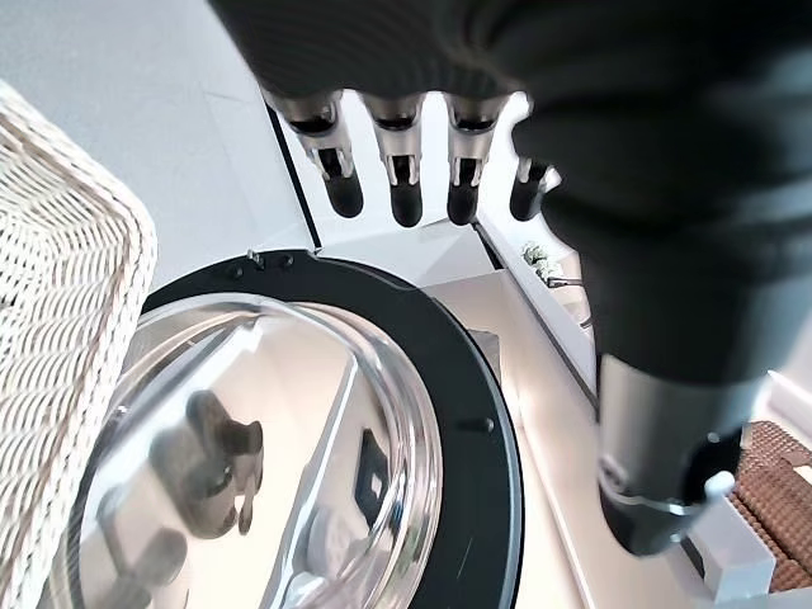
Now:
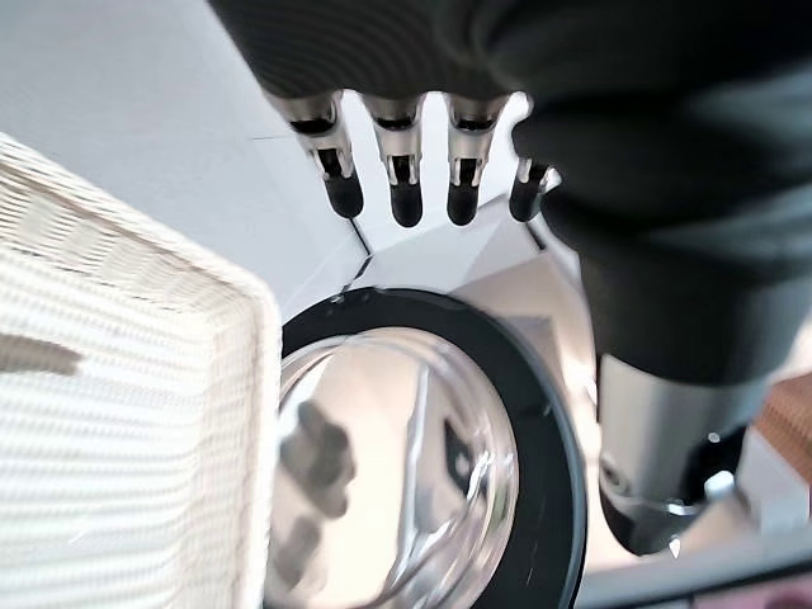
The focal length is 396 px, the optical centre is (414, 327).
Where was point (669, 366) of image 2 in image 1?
on the gripper
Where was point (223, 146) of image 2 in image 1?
[170, 88]
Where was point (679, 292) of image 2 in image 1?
on the gripper
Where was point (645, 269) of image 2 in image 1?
on the gripper
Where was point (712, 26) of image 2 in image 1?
on the gripper
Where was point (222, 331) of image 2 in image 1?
[71, 256]
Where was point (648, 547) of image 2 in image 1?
on the gripper
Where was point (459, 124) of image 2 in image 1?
on the gripper
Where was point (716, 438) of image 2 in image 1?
on the gripper
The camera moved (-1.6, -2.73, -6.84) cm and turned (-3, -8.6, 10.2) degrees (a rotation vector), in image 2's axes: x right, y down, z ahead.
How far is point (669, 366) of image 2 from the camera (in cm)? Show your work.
Match in image 1: it moves with the camera, so can't triangulate
Depth by eye ~ 6.4 cm
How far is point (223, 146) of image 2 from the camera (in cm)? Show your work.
Match in image 1: (170, 88)
Lens distortion: small
Without the rotation = (170, 88) rotated by (3, 8.6, -10.2) degrees = (203, 120)
Disparity in y = 120 - 146 = -26 px
Pixels from centre = 120 - 327 = -207 px
Depth = (focal length * move down - pixels from centre * move ahead) / disparity = (396 * (-2.73) - (-207) * (-6.84)) / (-26) = (-1081.08 - 1415.88) / (-26) = -2496.96 / (-26) = 96.0 cm
